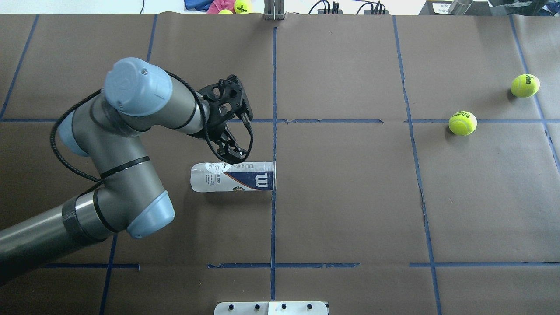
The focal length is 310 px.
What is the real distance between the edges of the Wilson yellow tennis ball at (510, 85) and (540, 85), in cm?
6.9
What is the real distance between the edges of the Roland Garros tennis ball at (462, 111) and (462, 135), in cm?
6.6
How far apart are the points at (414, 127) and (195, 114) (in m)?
0.661
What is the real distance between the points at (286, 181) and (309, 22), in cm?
56.4
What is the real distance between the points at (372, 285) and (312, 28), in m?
0.802
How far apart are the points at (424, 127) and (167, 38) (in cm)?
84.5
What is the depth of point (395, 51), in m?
0.988
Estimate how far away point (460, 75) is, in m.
0.960
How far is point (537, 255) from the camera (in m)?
0.770
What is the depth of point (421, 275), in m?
0.752
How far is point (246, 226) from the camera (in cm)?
78.9
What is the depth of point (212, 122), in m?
0.539
